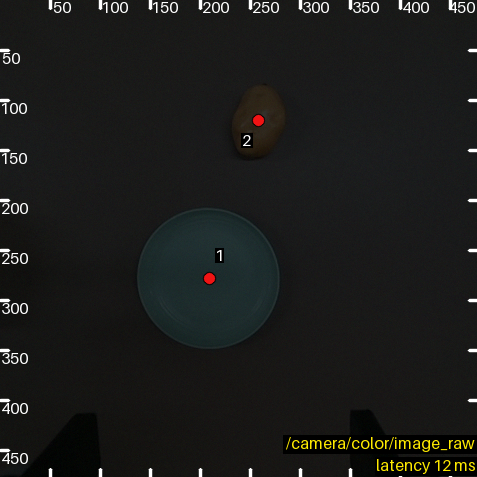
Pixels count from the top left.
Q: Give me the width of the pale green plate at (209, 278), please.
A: 19.8 cm
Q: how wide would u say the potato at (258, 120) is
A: 6.6 cm
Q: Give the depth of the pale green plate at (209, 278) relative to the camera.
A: 60.6 cm
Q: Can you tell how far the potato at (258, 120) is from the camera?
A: 53.5 cm
